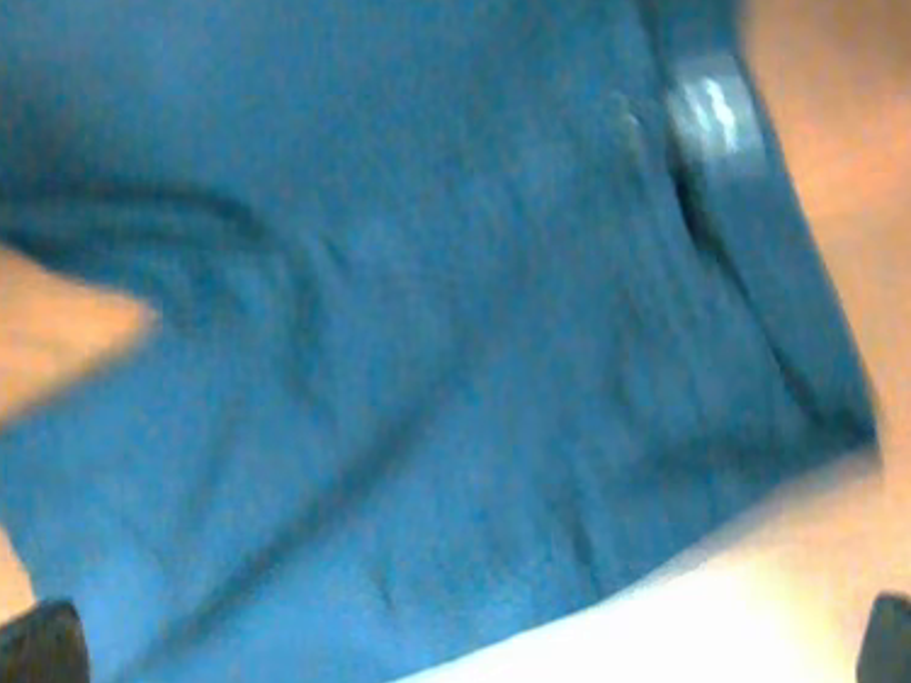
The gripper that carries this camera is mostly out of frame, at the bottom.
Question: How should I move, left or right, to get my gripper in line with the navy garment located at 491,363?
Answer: It's right for the navy garment located at 491,363.

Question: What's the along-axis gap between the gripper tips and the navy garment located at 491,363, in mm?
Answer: 308 mm more.

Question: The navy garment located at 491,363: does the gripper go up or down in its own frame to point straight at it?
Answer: Move the gripper down.

